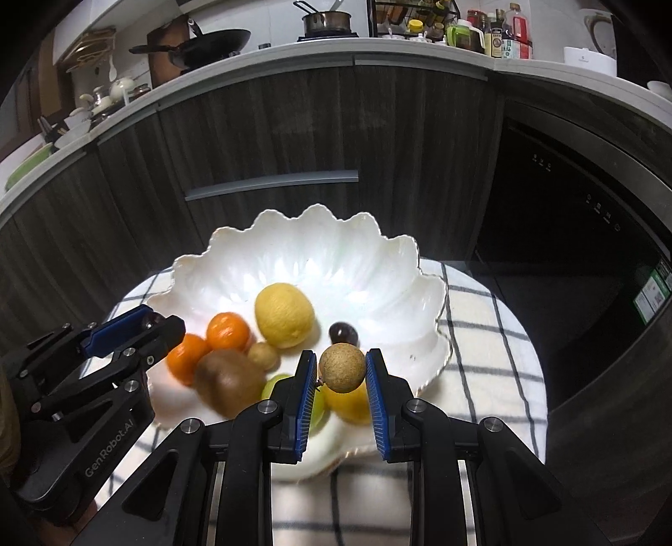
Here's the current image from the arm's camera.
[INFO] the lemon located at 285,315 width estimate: 0.051m
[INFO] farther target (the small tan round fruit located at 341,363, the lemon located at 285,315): The lemon
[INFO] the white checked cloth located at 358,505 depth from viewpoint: 0.148m
